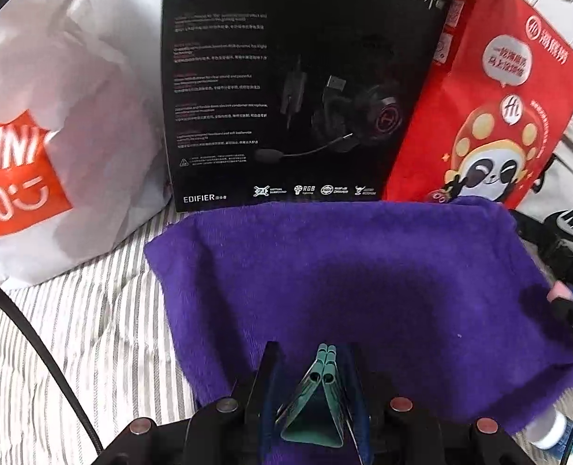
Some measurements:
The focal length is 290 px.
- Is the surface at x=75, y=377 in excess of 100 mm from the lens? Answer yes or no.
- Yes
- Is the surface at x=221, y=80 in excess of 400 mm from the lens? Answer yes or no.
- No
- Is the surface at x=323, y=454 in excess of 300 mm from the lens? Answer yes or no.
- No
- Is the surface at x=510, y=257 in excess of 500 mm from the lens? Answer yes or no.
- No
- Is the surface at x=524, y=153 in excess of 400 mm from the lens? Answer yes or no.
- No
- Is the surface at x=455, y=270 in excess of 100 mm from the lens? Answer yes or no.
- Yes
